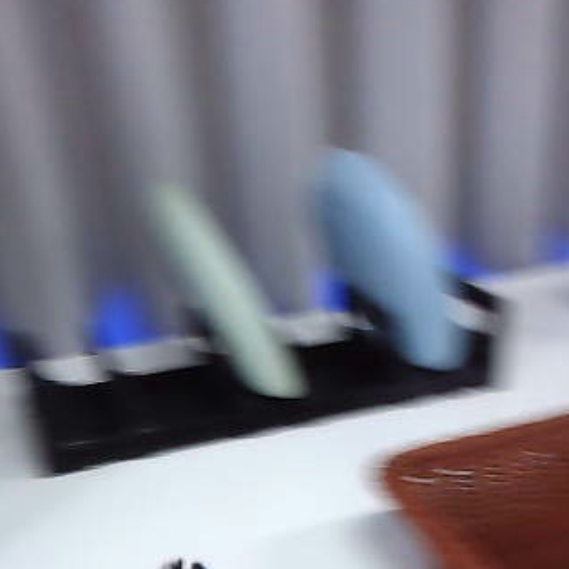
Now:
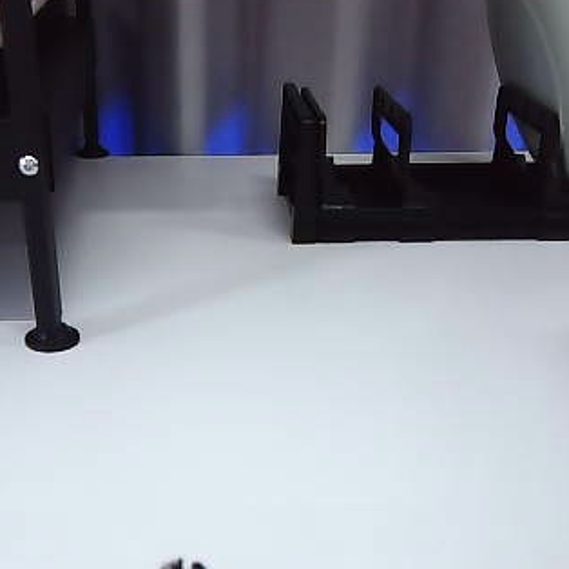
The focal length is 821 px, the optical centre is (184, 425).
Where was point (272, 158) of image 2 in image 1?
[16, 376]
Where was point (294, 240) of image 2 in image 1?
[45, 473]
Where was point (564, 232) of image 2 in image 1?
[258, 427]
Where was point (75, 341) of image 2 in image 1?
out of view
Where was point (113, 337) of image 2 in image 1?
out of view
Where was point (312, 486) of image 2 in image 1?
out of view
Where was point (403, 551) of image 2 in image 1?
out of view
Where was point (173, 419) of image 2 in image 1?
out of view
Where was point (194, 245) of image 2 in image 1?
out of view
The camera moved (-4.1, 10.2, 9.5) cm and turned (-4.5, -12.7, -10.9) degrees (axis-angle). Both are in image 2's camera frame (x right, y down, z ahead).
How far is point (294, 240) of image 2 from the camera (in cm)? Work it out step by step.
Same point in image 1: (45, 473)
Lens distortion: small
With the camera's turn undone = (45, 473) rotated by (4.5, 12.7, 10.9) degrees = (227, 399)
Parallax in y = 399 − 240 = 159 px
Pixels from centre = 399 − 425 = -26 px
Depth = (focal length × move down − pixels from centre × move ahead) / parallax = (821 × 10.2 − (-26) × 9.5) / 159 = (8374.2 − (-247)) / 159 = 8621.2 / 159 = 54.2 cm
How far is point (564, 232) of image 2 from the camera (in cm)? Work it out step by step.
Same point in image 1: (258, 427)
Lens distortion: small
With the camera's turn undone = (258, 427) rotated by (4.5, 12.7, 10.9) degrees = (452, 394)
Parallax in y = 394 − 232 = 162 px
Pixels from centre = 394 − 425 = -31 px
Depth = (focal length × move down − pixels from centre × move ahead) / parallax = (821 × 10.2 − (-31) × 9.5) / 162 = (8374.2 − (-294.5)) / 162 = 8668.7 / 162 = 53.5 cm
